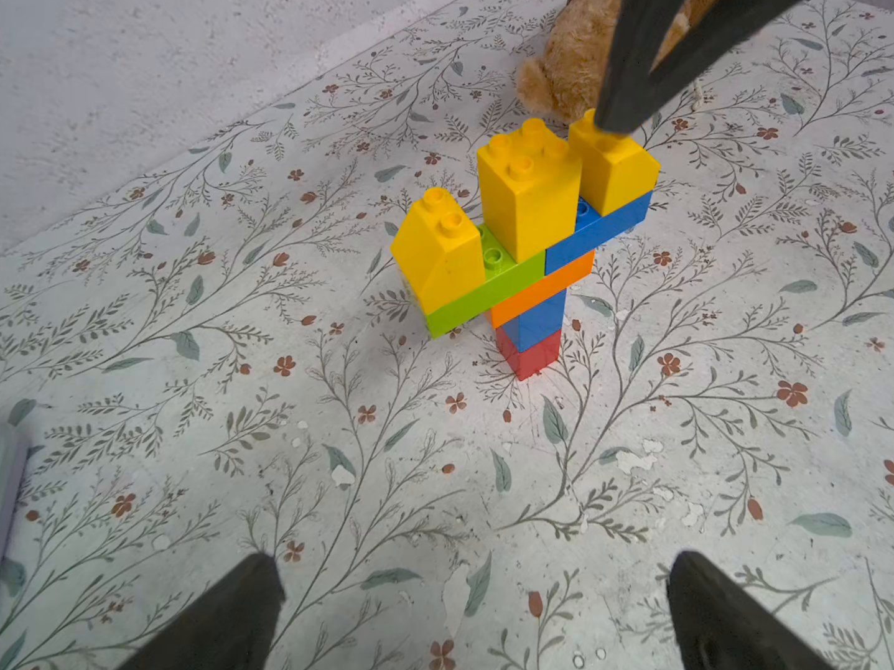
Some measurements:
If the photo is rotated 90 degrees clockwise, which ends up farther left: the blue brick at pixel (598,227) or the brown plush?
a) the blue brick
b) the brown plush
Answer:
a
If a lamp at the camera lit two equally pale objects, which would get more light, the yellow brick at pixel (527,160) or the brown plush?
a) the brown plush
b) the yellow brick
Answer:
b
